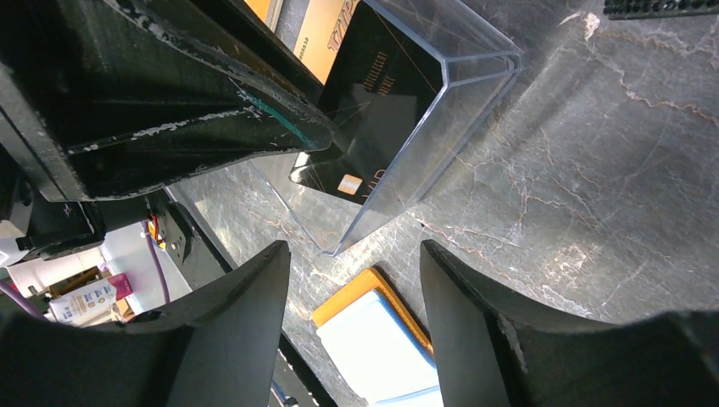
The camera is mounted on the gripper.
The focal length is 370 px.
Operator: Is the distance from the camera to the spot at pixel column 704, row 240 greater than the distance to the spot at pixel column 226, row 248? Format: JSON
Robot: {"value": false}
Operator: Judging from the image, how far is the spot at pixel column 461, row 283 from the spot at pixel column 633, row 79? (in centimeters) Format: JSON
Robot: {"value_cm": 9.0}
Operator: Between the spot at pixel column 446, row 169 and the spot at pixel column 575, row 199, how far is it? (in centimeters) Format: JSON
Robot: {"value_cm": 5.6}
